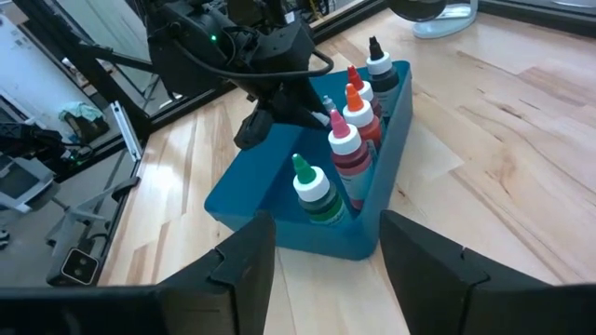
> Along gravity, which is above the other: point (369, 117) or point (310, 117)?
point (369, 117)
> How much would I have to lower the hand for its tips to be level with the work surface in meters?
0.177
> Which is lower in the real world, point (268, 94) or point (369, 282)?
point (369, 282)
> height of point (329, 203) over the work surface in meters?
0.076
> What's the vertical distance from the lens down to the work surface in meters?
0.262
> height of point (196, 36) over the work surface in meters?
0.212
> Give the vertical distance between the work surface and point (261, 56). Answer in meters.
0.156
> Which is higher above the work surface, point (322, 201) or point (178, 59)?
point (178, 59)
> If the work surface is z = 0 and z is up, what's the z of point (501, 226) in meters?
0.000
